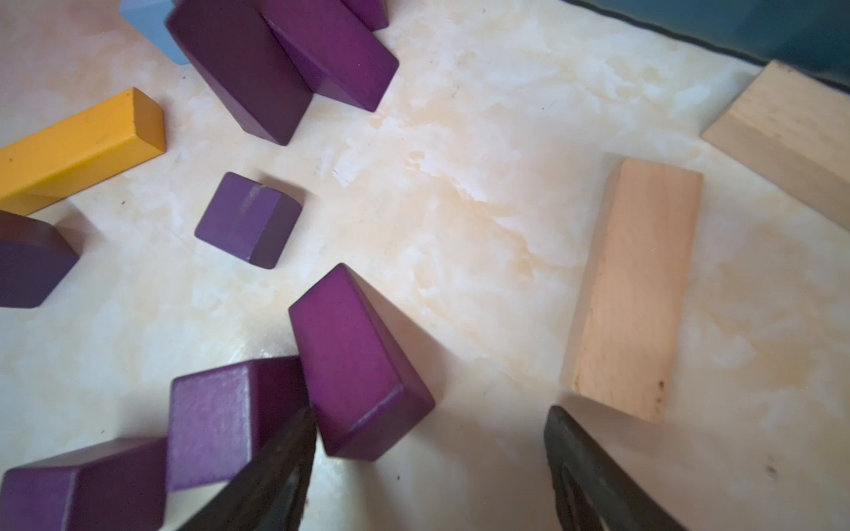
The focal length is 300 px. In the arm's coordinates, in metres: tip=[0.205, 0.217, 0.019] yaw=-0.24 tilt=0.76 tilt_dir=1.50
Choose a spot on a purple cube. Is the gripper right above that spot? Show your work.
Purple cube: at (216, 417)
Where the gripper would land: (432, 418)
Gap right in the image ≈ -0.060 m
Gap up in the image ≈ 0.003 m
Image right, in the arm's axes = (cos(yaw), sin(yaw)) = (cos(-0.24), sin(-0.24)) = (0.971, -0.238)
Image up, in the arm's axes = (-sin(yaw), cos(yaw)) = (0.238, 0.971)
Move = gap right * image right + gap up * image up = -0.060 * (0.971, -0.238) + 0.003 * (0.238, 0.971) = (-0.058, 0.017) m
Target = tip + move = (0.205, 0.217) + (-0.058, 0.017) = (0.147, 0.234) m
Distance to move = sqrt((-0.058)^2 + 0.017^2) = 0.060 m
Lined up (within 0.02 m)? 0.060 >= 0.02, so no
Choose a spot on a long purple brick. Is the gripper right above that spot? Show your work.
Long purple brick: at (354, 363)
Where the gripper would land: (432, 418)
Gap right in the image ≈ -0.023 m
Gap up in the image ≈ 0.017 m
Image right, in the arm's axes = (cos(yaw), sin(yaw)) = (cos(-0.24), sin(-0.24)) = (0.971, -0.238)
Image up, in the arm's axes = (-sin(yaw), cos(yaw)) = (0.238, 0.971)
Move = gap right * image right + gap up * image up = -0.023 * (0.971, -0.238) + 0.017 * (0.238, 0.971) = (-0.018, 0.022) m
Target = tip + move = (0.205, 0.217) + (-0.018, 0.022) = (0.187, 0.239) m
Distance to move = sqrt((-0.018)^2 + 0.022^2) = 0.028 m
Lined up (within 0.02 m)? 0.028 >= 0.02, so no
